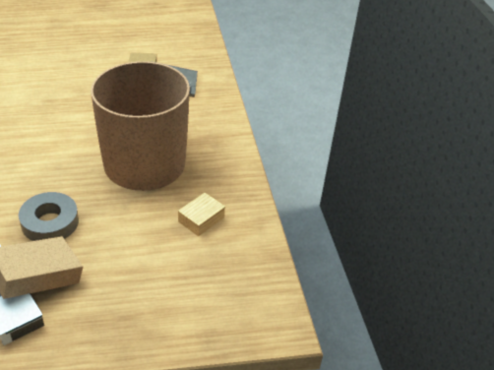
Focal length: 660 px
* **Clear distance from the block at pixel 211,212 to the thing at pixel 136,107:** 5.6cm
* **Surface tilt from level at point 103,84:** 89 deg
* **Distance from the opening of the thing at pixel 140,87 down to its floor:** 11.5cm
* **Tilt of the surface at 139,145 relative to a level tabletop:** 88 deg
